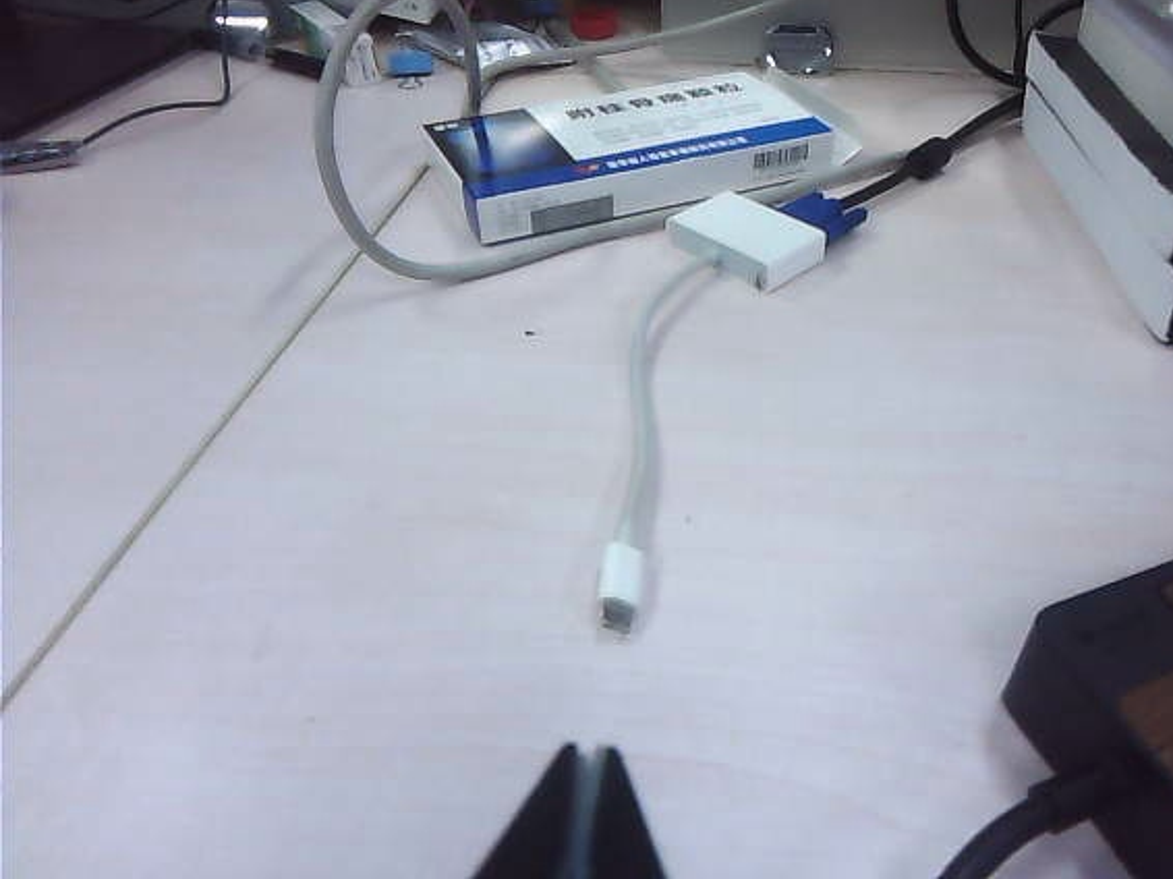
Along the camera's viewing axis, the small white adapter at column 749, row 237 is 40 centimeters out.
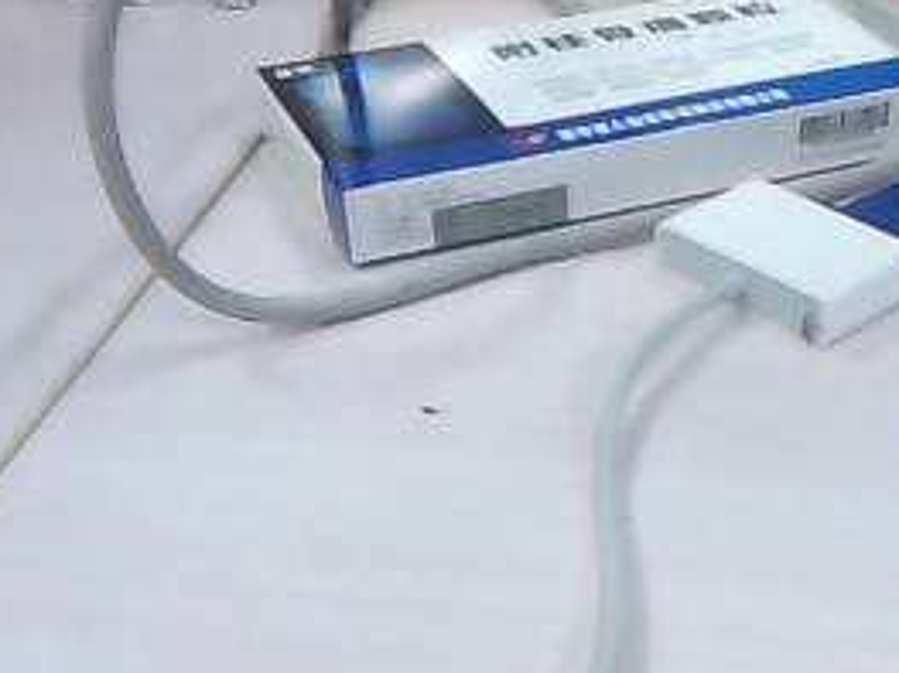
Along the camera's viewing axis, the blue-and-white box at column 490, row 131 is 43 centimeters out.
